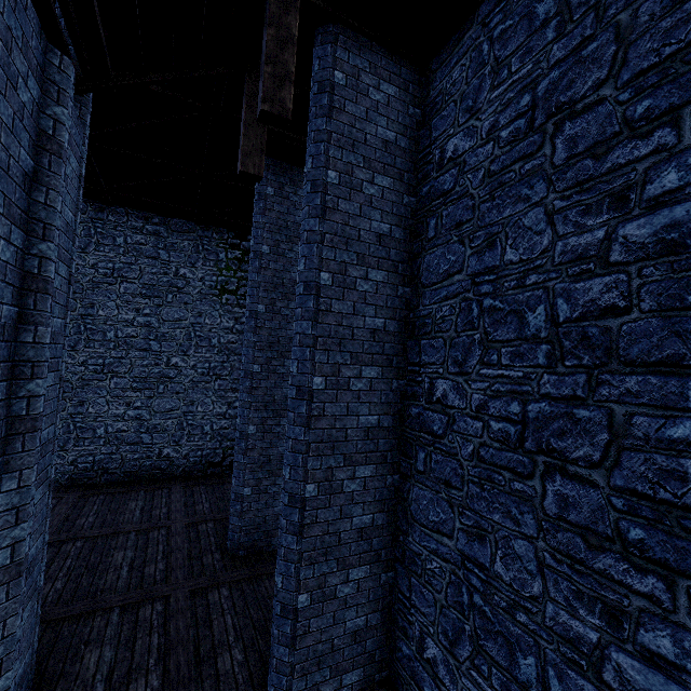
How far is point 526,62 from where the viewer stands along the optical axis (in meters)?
4.00

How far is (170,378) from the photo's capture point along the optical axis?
43.4 ft

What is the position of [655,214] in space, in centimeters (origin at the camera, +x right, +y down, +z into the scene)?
(250, -105, 278)

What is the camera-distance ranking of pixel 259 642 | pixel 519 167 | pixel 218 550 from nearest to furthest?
pixel 519 167, pixel 259 642, pixel 218 550

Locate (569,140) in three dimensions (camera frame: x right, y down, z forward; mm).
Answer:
(2247, -2052, 3465)

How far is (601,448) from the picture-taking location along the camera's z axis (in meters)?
2.99

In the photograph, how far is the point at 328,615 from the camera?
495 cm

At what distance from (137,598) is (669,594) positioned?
323 inches

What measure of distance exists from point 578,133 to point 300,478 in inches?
201

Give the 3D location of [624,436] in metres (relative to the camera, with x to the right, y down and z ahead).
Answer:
(2.30, 0.75, 2.85)

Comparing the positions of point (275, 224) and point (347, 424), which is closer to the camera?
point (347, 424)

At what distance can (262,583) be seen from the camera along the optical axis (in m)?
7.39

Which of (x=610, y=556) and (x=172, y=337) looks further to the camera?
(x=172, y=337)

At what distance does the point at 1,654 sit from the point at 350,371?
477 cm

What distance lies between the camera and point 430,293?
205 inches

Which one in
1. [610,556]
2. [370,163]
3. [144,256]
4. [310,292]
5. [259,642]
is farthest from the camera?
[144,256]

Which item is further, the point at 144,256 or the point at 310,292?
the point at 144,256

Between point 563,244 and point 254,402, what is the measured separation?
716 cm

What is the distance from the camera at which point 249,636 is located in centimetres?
598

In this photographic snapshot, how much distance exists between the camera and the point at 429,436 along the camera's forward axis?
4973mm

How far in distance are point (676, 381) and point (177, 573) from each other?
911 cm

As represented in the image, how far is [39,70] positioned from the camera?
3496 mm

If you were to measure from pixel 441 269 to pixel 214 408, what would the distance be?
11.7 m
